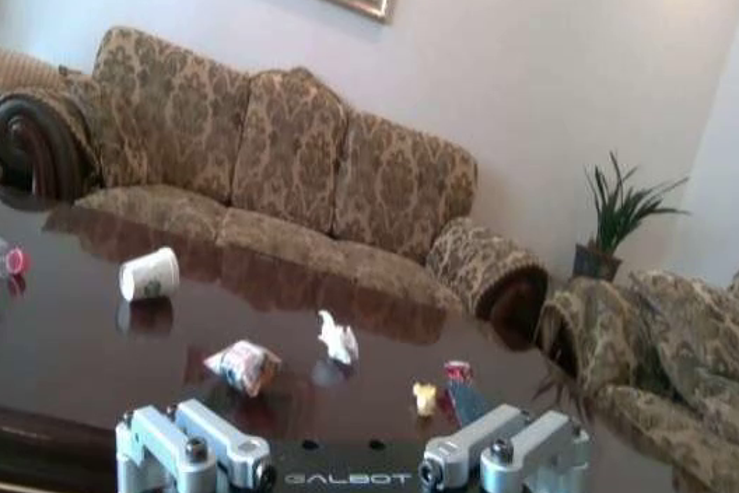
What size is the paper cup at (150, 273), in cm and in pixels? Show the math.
Physical size ≈ 11.0 cm
Edge pixels: (119, 278), (177, 270)
Apparent size = √((177 - 119)² + (278 - 270)²) = 59 px
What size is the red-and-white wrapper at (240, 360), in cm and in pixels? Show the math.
Physical size ≈ 8.6 cm
Edge pixels: (224, 348), (269, 381)
Apparent size = √((269 - 224)² + (381 - 348)²) = 56 px
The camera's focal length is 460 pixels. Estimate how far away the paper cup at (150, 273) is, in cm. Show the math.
Depth = focal length × physical size / apparent size = 460 × 11.0 / 59 = 85.8 cm
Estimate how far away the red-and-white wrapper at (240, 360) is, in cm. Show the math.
Depth = focal length × physical size / apparent size = 460 × 8.6 / 56 = 70.6 cm
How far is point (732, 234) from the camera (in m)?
2.791
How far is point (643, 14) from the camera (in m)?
2.803
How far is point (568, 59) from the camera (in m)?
2.792
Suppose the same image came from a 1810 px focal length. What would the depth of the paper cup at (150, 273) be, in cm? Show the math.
Depth = focal length × physical size / apparent size = 1810 × 11.0 / 59 = 337.5 cm
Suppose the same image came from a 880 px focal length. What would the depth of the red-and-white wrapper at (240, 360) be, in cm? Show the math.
Depth = focal length × physical size / apparent size = 880 × 8.6 / 56 = 135.1 cm
